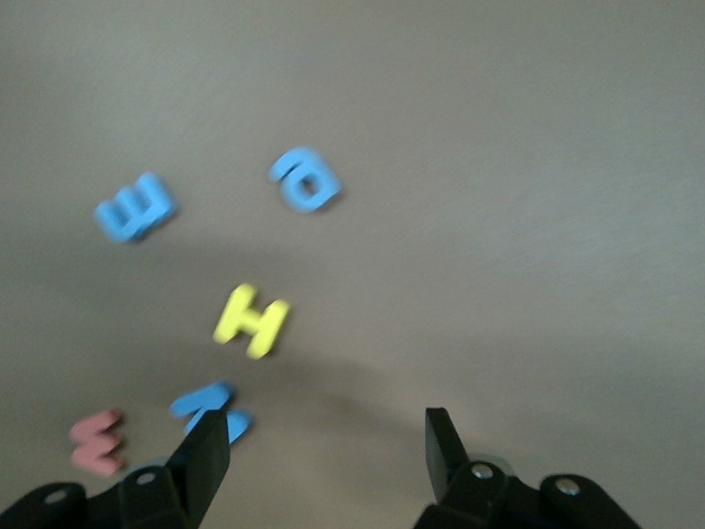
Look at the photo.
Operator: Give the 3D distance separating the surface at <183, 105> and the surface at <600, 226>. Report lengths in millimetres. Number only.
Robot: 235
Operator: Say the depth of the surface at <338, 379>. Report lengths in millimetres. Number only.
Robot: 238
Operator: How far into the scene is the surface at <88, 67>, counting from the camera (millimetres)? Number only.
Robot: 232
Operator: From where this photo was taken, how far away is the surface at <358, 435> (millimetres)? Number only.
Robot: 240
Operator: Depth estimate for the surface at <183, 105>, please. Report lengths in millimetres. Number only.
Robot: 231
